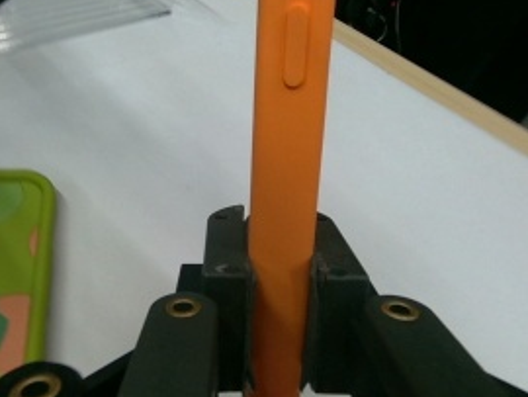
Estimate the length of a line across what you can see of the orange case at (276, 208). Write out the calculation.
Actual span ≈ 1.1 cm
Endpoints: (251, 207), (315, 210)
Span in pixels = √((315 − 251)² + (210 − 207)²) = 64 px
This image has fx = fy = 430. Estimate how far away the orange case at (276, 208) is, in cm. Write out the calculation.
Depth = focal length × actual span / span in pixels = 430 × 1.1 / 64 = 7.4 cm
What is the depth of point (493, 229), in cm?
25.8
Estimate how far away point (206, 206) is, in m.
0.224
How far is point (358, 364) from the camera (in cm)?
7.0
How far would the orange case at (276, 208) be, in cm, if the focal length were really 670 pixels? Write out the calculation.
Depth = focal length × actual span / span in pixels = 670 × 1.1 / 64 = 11.5 cm
